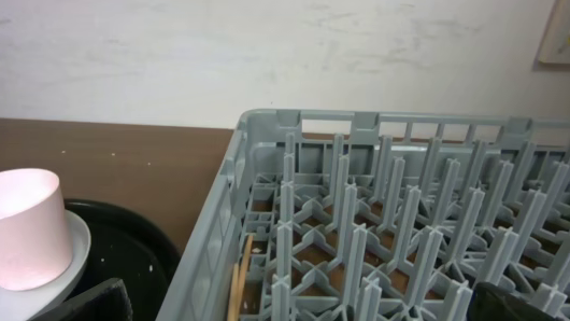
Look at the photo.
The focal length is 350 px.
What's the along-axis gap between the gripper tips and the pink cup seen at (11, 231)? 14.0 centimetres
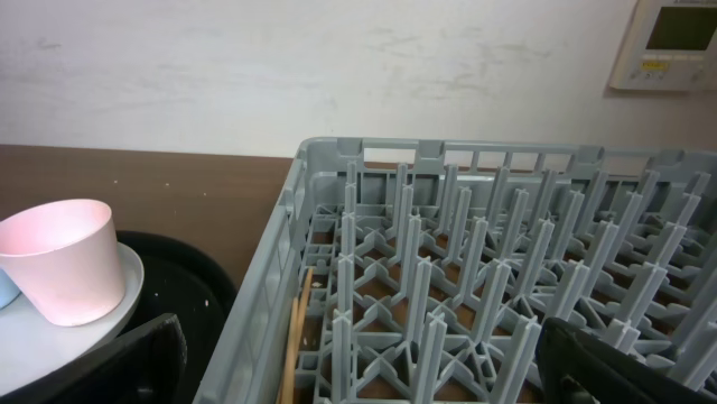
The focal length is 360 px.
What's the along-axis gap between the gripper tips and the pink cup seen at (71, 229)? 19.3 centimetres
